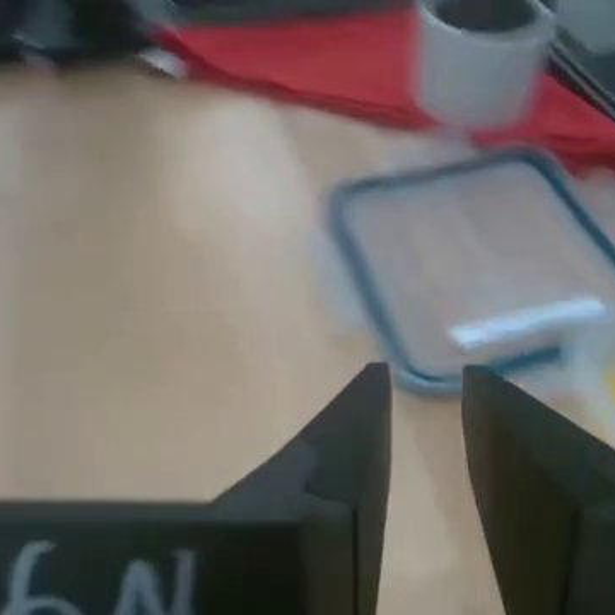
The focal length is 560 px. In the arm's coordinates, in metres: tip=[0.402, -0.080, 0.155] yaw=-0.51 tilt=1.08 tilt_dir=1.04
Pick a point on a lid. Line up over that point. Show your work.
Lid: pixel (491, 272)
Where the gripper would land: (393, 605)
Offset right in the image: about 0.063 m
Offset up in the image: about 0.184 m
Image right, in the arm's axes = (cos(yaw), sin(yaw)) = (cos(-0.51), sin(-0.51)) = (0.873, -0.488)
Image up, in the arm's axes = (-sin(yaw), cos(yaw)) = (0.488, 0.873)
Move = offset right * image right + offset up * image up = 0.063 * (0.873, -0.488) + 0.184 * (0.488, 0.873) = (0.145, 0.130) m
Goal = tip + move = (0.402, -0.080) + (0.145, 0.130) = (0.547, 0.050) m
Length of the move = sqrt(0.145^2 + 0.130^2) = 0.195 m
Already lined up (within 0.02 m)? 0.195 >= 0.02, so no
